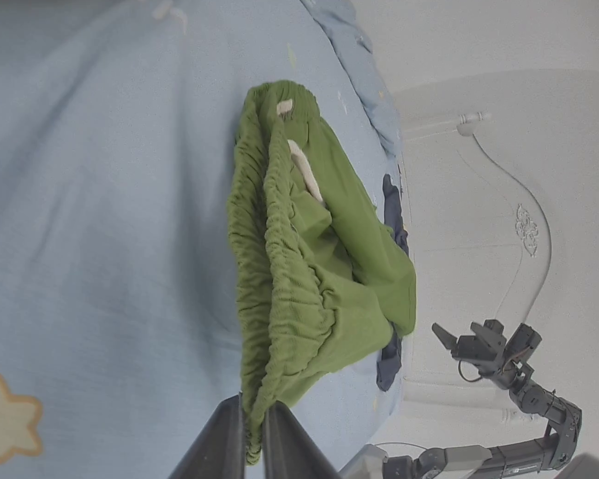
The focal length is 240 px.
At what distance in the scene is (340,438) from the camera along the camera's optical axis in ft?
0.961

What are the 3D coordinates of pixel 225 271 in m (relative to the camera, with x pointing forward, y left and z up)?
(0.146, 0.047, -0.020)

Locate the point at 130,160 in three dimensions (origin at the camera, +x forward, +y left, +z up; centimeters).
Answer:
(9.9, 8.1, 4.2)

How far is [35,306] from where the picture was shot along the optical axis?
0.053 m

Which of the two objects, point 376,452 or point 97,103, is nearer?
point 97,103

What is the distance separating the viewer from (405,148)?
132.2 centimetres

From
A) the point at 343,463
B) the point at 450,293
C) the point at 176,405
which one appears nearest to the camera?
the point at 176,405

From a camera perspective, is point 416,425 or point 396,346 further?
point 416,425

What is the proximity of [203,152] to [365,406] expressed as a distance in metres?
0.515

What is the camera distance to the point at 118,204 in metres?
0.091

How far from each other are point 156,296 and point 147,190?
5.5cm

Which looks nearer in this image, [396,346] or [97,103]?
[97,103]

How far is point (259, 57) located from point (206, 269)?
23.0 centimetres

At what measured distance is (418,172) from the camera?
3.959 feet

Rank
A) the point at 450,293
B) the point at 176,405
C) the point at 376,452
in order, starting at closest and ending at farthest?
the point at 176,405 < the point at 376,452 < the point at 450,293

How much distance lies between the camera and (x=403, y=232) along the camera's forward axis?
0.881 meters

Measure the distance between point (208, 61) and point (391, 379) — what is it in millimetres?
684

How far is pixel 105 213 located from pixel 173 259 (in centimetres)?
4.2

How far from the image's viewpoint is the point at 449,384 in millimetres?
740

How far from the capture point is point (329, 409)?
0.261 metres

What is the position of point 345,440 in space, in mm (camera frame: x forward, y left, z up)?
(314, -91, -323)

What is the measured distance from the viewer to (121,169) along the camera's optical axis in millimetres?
94

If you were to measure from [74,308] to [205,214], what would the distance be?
0.089 metres
